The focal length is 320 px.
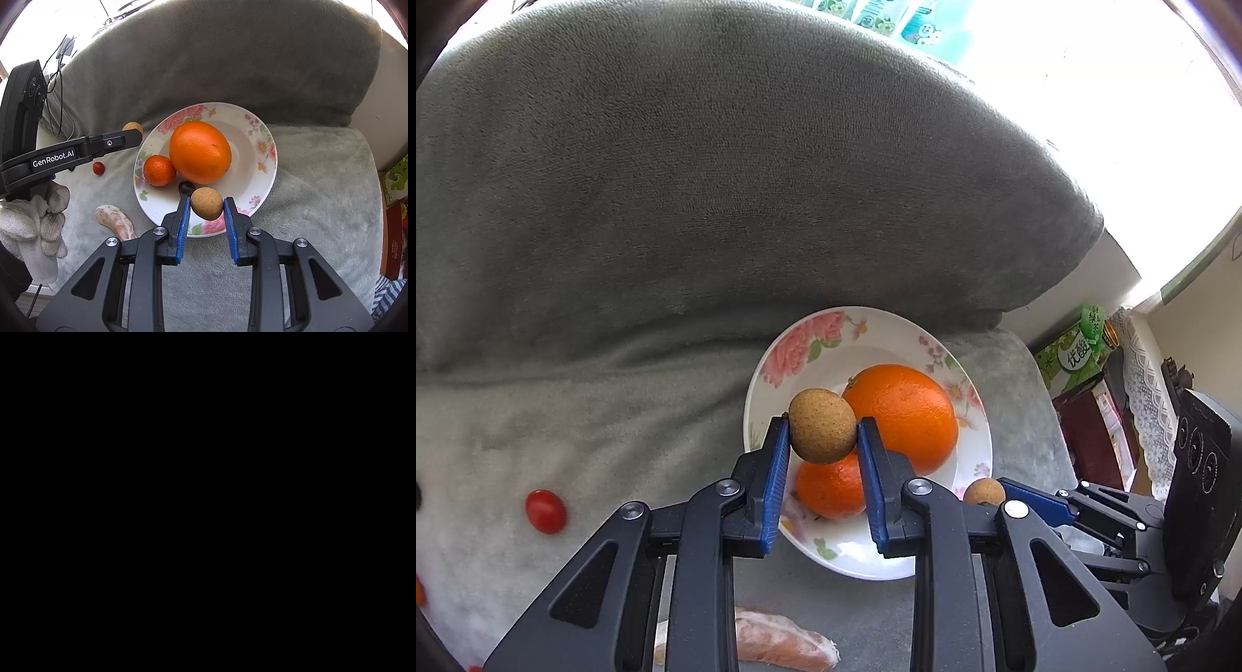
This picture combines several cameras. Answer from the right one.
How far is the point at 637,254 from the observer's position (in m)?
0.133

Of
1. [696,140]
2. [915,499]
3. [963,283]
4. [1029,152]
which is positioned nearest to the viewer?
[915,499]

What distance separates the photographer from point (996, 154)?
5.53 inches

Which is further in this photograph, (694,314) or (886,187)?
(694,314)

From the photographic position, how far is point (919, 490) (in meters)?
0.076

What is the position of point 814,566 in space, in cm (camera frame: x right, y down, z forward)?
(-0.7, 13.4, 15.2)

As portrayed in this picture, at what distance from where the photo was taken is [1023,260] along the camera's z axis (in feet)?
0.801

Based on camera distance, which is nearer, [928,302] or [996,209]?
[996,209]

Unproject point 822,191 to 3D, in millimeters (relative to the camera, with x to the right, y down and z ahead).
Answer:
(-3, -68, 140)

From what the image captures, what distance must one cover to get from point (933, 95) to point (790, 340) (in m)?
0.154

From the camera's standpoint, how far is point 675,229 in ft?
0.426

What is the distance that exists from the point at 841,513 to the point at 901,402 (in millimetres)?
66

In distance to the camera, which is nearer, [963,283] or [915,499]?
[915,499]

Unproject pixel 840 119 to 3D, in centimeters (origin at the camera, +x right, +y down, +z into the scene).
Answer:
(0.5, -8.7, 10.9)

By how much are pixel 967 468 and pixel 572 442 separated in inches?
10.17

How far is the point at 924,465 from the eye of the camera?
16.4cm

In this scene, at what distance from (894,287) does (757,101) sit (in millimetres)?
161

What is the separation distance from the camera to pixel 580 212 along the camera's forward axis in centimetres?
9.9

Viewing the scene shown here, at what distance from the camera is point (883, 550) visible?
65 millimetres

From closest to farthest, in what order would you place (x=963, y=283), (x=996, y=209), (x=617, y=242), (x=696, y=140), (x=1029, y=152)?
(x=696, y=140)
(x=617, y=242)
(x=1029, y=152)
(x=996, y=209)
(x=963, y=283)

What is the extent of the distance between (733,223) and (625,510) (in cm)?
12.6

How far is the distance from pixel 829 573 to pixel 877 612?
0.151 ft

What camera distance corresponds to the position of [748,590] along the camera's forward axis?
0.131 metres
